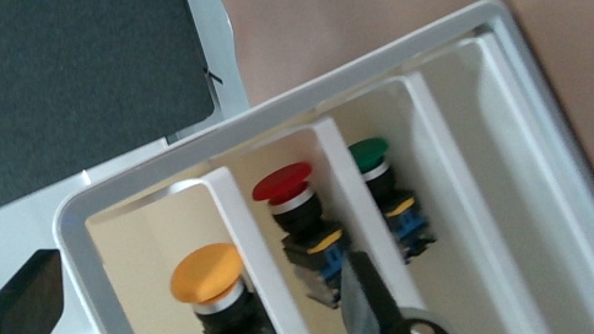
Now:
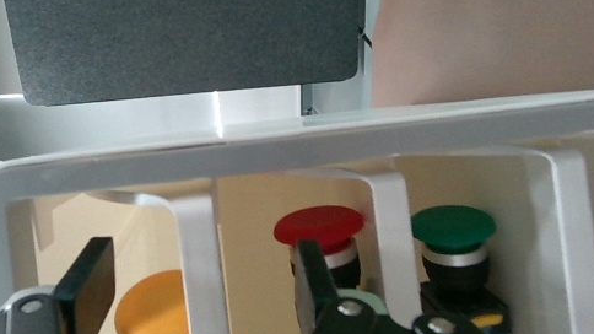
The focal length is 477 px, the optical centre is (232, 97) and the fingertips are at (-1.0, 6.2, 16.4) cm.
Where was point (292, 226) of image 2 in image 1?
[266, 189]
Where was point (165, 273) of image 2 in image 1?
[195, 251]
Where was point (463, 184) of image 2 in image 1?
[358, 124]
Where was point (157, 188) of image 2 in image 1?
[184, 177]
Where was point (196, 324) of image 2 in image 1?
[251, 256]
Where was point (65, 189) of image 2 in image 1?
[121, 201]
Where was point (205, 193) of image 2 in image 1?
[221, 165]
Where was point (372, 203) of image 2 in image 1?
[318, 144]
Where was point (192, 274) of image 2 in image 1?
[234, 221]
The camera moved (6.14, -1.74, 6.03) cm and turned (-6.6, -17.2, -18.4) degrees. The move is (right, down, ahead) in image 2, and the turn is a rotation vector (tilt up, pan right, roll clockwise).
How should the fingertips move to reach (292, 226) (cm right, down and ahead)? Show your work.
Same point in image 1: (266, 189)
Lens distortion: small
With the camera's turn undone = (266, 189) rotated by (6.6, 17.2, 18.4) degrees = (389, 167)
Parallax in x = 389 - 292 = 97 px
Pixels from centre = 389 - 232 = 157 px
Depth = (focal length * move right - pixels from centre * move ahead) / parallax = (477 * 6.14 - 157 * 6.03) / 97 = (2928.78 - 946.71) / 97 = 1982.07 / 97 = 20.4 cm
Right of the camera = (x - centre x) * depth / focal length = (292 - 232) * 20.4 / 477 = 2.6 cm
Down from the camera = (y - centre y) * depth / focal length = (226 - 97) * 20.4 / 477 = 5.5 cm
From the fingertips = (right, down, depth) - fingertips = (2.6, 5.5, 20.4) - (-1.0, 6.2, 16.4) = (3.6, -0.7, 4.0) cm
Would closing now pinch that exact spot? no
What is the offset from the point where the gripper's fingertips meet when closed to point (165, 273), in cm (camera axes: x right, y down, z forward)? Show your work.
Same point in image 1: (195, 251)
Lens distortion: small
With the camera's turn undone = (195, 251) rotated by (6.6, 17.2, 18.4) degrees = (299, 197)
Parallax in x = 299 - 165 = 134 px
Pixels from centre = 299 - 232 = 67 px
Depth = (focal length * move right - pixels from centre * move ahead) / parallax = (477 * 6.14 - 67 * 6.03) / 134 = (2928.78 - 404.01) / 134 = 2524.77 / 134 = 18.8 cm
Right of the camera = (x - centre x) * depth / focal length = (165 - 232) * 18.8 / 477 = -2.6 cm
Down from the camera = (y - centre y) * depth / focal length = (273 - 97) * 18.8 / 477 = 6.9 cm
From the fingertips = (right, down, depth) - fingertips = (-2.6, 6.9, 18.8) - (-1.0, 6.2, 16.4) = (-1.6, 0.7, 2.4) cm
Would closing now pinch that exact spot? no
